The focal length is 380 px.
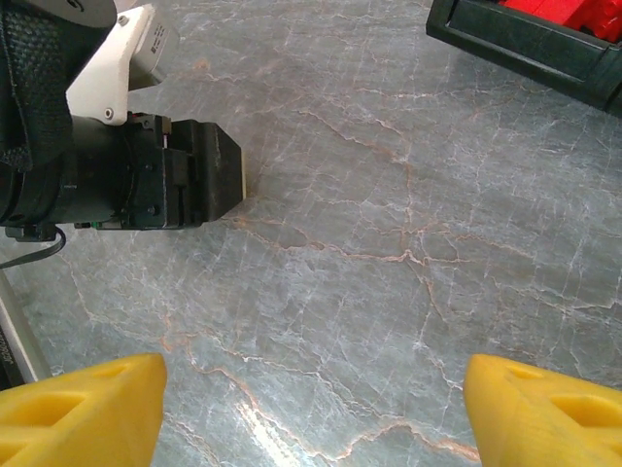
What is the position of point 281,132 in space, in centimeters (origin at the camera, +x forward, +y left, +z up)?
(30.0, 2.7, 7.7)

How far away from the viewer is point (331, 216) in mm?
260

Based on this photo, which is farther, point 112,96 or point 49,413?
point 112,96

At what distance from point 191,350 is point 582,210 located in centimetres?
25.6

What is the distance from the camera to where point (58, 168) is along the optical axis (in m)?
0.170

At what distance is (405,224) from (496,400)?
6.60 inches

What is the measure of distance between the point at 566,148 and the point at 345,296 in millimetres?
159

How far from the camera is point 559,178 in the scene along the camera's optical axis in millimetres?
219

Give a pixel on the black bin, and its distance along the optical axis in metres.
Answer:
(525, 45), 0.216 metres

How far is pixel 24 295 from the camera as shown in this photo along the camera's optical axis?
334 millimetres

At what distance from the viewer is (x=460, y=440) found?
0.627 ft

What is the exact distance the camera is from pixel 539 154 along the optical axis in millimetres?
228

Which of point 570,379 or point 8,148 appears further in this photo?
point 8,148

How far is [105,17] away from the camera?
12.9cm

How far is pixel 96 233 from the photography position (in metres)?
0.330

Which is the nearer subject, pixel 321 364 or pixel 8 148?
pixel 8 148

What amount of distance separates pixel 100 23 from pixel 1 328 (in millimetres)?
319

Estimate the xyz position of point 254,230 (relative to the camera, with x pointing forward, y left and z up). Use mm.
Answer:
(277, 44, 0)
